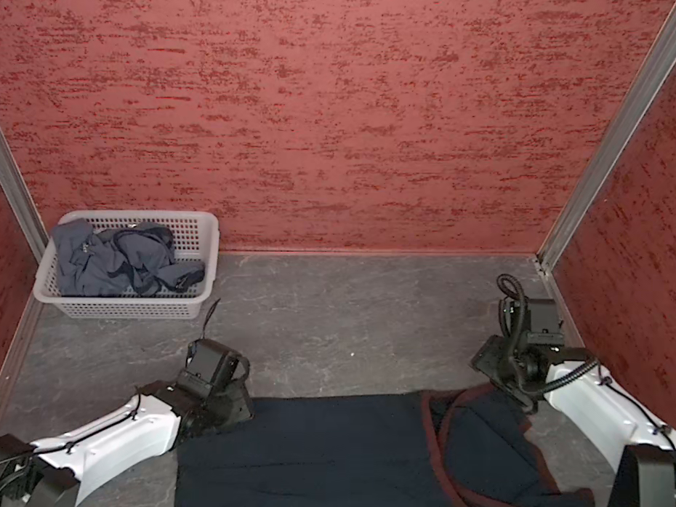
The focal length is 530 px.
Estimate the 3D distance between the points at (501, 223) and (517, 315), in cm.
52.4
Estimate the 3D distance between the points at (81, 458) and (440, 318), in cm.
84.4
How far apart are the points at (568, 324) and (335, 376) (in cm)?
57.1
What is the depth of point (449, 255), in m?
1.257
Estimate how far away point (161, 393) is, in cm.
65.5
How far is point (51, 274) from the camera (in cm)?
108.4
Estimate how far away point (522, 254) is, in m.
1.277
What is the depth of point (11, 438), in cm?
48.3
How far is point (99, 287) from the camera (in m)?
1.095
